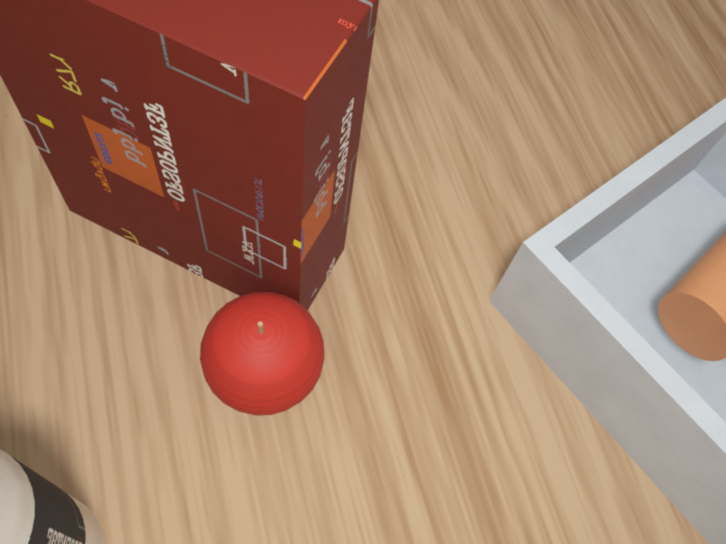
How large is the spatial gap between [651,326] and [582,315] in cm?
9.8

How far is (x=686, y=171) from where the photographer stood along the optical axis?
0.49 meters

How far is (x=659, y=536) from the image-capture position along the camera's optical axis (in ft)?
1.30

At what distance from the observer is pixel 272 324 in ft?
1.20

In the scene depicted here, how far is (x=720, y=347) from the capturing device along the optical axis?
40.7 centimetres

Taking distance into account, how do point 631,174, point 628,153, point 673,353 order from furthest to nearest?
1. point 628,153
2. point 673,353
3. point 631,174

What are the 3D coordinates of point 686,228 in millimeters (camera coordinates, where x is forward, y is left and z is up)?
(487, -218, 30)

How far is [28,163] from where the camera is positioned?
0.47 metres

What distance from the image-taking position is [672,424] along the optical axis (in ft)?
1.20

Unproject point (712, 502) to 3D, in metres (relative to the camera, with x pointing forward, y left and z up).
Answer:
(0.372, -0.180, -0.119)

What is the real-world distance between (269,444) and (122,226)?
0.16m

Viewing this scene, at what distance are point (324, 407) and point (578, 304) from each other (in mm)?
151

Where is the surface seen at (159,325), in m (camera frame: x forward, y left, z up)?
(0.425, 0.120, -0.032)

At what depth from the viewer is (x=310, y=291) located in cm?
41.8

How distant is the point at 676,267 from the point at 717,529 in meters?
0.17

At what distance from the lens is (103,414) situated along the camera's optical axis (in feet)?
1.31

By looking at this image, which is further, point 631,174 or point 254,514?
point 631,174

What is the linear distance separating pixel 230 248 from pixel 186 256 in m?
0.05

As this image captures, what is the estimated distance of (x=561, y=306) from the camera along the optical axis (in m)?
0.39

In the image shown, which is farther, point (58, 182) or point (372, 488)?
point (58, 182)

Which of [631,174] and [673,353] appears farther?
[673,353]

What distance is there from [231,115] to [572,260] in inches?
10.53

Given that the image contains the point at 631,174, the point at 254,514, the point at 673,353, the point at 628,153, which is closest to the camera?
the point at 254,514
